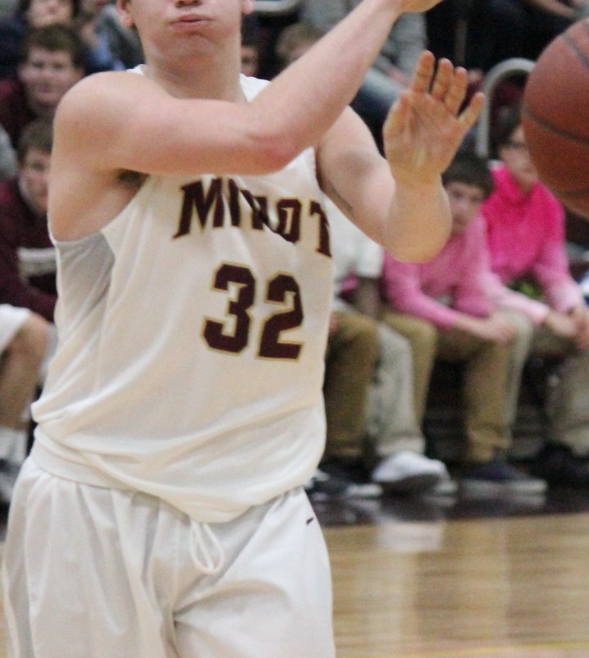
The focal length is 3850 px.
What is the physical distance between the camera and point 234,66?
5.55 metres

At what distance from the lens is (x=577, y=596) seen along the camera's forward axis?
38.0 ft

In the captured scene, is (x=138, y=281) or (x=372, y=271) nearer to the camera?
(x=138, y=281)

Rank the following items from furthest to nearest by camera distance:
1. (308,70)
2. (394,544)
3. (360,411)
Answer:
(360,411), (394,544), (308,70)

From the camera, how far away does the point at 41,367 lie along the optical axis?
14482mm

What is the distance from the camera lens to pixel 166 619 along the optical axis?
5.28 metres

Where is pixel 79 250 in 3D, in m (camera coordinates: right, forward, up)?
(-0.30, 5.42, 0.11)

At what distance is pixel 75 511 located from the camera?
534cm

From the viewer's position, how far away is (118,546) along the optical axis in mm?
5276

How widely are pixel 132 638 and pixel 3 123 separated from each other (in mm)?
11199

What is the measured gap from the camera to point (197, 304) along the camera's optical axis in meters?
5.29

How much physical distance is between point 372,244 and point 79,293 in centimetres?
1040

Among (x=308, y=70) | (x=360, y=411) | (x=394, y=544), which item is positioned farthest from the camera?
(x=360, y=411)

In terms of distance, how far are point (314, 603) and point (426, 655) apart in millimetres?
4403

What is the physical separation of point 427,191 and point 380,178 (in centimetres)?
23

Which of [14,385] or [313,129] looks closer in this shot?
[313,129]

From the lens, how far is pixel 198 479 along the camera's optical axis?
5282 millimetres

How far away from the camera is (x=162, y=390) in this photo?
5.32m

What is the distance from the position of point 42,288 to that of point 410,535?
233 centimetres

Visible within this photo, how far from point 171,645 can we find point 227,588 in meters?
0.16

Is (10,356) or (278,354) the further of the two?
(10,356)

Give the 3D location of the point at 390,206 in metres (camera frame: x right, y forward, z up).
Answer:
(0.14, 5.47, 0.17)

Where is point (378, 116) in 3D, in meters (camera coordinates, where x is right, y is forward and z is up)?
(0.40, 18.36, 1.02)
